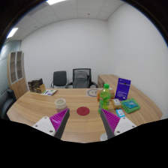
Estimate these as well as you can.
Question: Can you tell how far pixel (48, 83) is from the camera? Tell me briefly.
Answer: That's 1.882 m.

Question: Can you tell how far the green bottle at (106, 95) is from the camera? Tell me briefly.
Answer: That's 0.336 m.

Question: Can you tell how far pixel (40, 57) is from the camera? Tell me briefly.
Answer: That's 1.587 m.

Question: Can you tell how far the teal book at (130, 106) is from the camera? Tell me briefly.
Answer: That's 0.379 m.

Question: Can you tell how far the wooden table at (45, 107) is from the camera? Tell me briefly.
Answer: That's 0.434 m.

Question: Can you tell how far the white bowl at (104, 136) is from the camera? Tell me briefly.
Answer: That's 0.216 m.

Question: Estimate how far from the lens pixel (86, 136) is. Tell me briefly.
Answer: It's 0.236 m away.

